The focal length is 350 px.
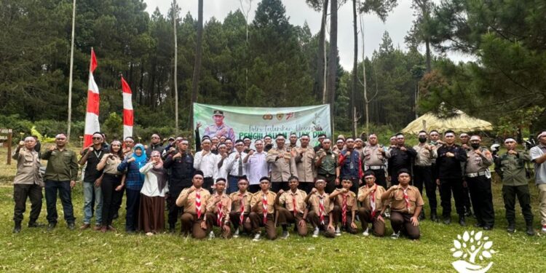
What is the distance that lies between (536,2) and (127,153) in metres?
8.06

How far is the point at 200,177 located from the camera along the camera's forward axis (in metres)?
5.54

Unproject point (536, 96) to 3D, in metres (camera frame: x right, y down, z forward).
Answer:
(4.87, -0.74, 6.42)

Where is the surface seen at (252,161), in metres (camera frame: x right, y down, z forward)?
(-0.37, 0.46, 6.41)

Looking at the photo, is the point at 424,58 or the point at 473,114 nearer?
the point at 473,114

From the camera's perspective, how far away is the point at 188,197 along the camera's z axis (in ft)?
18.2

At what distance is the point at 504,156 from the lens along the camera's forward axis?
5977mm

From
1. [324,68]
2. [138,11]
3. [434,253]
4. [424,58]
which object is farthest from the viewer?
[424,58]

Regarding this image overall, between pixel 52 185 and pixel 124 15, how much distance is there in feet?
82.4

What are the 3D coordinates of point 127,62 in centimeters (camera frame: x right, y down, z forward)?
(-1160, -587, 2770)

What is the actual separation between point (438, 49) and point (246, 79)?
11.9 meters

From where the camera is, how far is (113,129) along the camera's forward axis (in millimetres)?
17453

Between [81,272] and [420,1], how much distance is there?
2341 cm

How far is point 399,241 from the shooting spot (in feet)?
17.1

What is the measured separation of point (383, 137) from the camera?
26.9 m

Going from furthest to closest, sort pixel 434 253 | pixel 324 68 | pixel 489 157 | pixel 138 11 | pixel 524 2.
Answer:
pixel 138 11, pixel 324 68, pixel 524 2, pixel 489 157, pixel 434 253

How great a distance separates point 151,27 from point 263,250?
29.3m

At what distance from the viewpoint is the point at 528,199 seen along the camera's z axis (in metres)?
5.63

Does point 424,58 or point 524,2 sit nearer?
point 524,2

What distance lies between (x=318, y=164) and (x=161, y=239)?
291 centimetres

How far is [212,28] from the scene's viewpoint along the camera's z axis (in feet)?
103

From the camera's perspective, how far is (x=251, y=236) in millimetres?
5492

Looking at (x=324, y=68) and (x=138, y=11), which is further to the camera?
(x=138, y=11)
